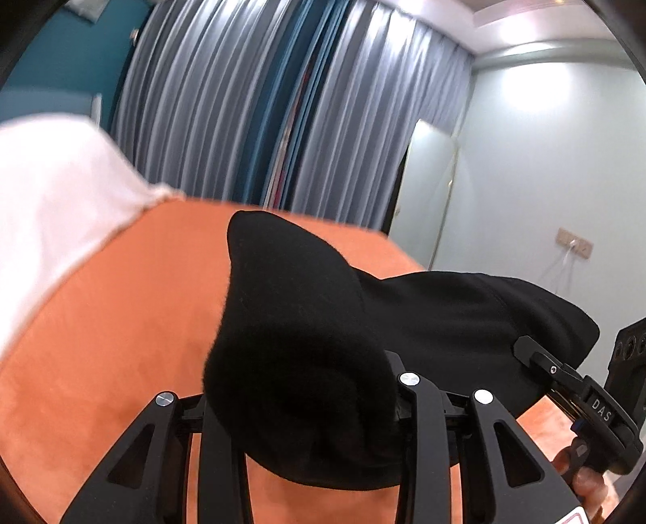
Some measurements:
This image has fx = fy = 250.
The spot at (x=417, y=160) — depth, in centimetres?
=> approximately 205.3 centimetres
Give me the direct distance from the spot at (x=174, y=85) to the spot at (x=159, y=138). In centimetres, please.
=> approximately 42.3 centimetres
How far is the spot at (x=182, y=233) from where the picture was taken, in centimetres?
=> approximately 71.3 centimetres
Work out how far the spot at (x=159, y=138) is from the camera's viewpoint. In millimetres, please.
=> approximately 1319 millimetres
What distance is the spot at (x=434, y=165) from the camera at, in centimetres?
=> approximately 202.5 centimetres
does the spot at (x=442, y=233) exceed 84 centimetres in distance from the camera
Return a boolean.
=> true
